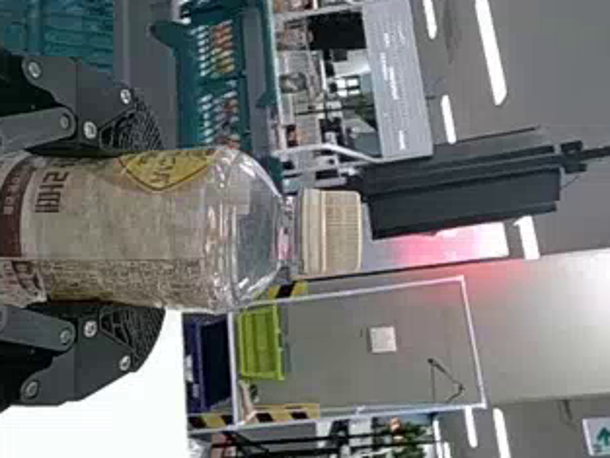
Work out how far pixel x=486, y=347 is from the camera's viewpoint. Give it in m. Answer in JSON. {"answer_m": 2.10}
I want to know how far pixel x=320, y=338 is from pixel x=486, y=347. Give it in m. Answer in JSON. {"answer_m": 0.84}
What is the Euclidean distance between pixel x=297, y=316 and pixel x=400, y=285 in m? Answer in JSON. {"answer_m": 0.59}
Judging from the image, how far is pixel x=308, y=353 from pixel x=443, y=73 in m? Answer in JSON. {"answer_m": 5.36}
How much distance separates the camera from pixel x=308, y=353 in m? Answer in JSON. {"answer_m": 2.24}
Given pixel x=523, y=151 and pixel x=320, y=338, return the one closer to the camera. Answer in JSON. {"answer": "pixel x=523, y=151"}
